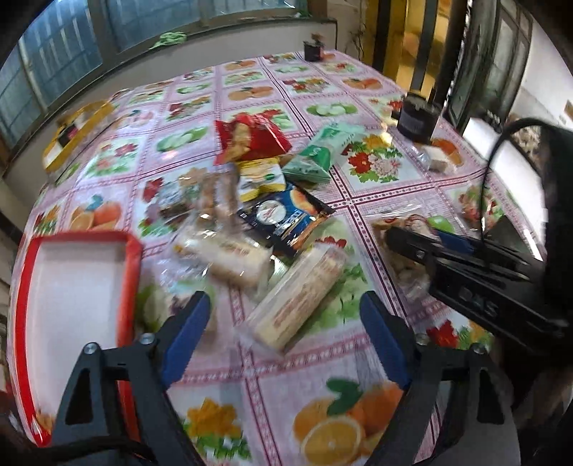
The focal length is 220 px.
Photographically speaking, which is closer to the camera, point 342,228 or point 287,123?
point 342,228

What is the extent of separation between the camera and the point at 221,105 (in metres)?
0.326

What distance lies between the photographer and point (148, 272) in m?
0.177

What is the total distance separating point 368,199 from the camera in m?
0.206

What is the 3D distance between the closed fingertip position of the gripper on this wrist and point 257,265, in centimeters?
3.9

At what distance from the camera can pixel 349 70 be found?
0.416 meters

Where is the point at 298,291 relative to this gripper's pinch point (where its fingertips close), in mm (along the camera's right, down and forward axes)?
(10, 3, 16)

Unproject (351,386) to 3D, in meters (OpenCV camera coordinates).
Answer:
(0.046, 0.103, 0.122)

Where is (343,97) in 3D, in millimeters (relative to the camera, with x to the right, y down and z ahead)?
(106, -248, 327)

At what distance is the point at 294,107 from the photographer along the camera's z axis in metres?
0.309

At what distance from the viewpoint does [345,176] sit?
22.3 centimetres

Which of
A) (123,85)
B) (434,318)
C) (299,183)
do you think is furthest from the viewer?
(123,85)

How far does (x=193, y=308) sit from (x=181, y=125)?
326mm

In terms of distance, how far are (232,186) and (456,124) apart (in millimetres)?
2147

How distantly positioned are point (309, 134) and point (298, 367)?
261 mm

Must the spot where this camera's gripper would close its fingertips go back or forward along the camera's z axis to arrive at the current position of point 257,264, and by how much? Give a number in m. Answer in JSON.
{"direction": "forward", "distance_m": 0.030}

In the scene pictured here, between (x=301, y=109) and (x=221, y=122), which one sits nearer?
(x=221, y=122)

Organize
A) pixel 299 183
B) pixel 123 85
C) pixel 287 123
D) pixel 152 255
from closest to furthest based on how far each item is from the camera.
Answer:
pixel 152 255 < pixel 299 183 < pixel 287 123 < pixel 123 85

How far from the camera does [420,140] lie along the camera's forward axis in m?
0.251

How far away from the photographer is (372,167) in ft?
0.753

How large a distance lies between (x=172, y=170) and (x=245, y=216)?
0.141 metres

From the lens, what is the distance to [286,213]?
0.181 meters

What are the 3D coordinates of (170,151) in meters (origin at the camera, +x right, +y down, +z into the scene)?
(-0.162, -0.121, 0.266)

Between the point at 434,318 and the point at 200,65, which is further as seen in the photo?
the point at 200,65

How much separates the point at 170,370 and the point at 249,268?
4.00 inches

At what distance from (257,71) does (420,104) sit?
39.5cm

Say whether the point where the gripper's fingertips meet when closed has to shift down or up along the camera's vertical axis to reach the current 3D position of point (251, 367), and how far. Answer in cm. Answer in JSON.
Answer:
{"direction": "down", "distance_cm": 5.7}
